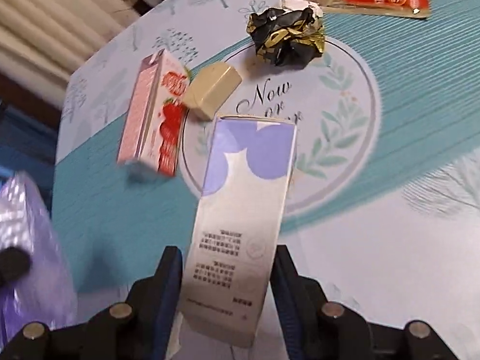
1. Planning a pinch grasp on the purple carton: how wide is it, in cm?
I'd say 3.4 centimeters.
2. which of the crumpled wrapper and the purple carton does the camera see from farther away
The crumpled wrapper, I'd say.
